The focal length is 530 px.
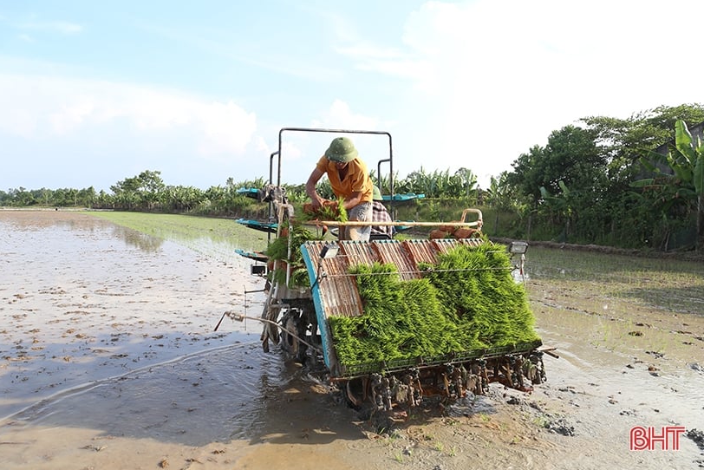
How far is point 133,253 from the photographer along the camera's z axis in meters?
18.3

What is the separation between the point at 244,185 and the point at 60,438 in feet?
143

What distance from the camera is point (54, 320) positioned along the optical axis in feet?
27.4

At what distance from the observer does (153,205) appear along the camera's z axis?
64690 mm

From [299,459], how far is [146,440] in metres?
1.33

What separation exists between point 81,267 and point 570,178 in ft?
61.9

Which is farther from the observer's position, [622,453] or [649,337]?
[649,337]

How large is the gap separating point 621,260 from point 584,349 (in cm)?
1108

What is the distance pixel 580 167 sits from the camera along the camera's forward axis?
21.6 metres

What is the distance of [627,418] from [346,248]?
289 cm

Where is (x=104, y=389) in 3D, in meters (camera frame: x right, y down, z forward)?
(-2.58, 1.61, 5.48)

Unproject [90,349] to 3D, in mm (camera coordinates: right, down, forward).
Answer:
(-3410, 1499, 6870)

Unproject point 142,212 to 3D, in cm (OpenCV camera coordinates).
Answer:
(-2481, -262, 6241)

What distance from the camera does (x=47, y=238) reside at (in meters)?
23.9

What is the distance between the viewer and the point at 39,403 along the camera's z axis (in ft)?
16.8

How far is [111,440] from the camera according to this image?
430 cm

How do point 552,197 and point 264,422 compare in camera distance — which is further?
point 552,197

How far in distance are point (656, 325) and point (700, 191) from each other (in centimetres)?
943

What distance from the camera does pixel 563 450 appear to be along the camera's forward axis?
400cm

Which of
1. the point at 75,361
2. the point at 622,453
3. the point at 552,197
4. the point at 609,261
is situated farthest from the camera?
the point at 552,197

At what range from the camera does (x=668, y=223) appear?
17.1 m

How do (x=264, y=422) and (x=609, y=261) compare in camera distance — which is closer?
(x=264, y=422)

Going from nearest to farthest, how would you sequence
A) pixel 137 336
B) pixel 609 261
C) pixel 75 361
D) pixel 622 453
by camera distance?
pixel 622 453, pixel 75 361, pixel 137 336, pixel 609 261
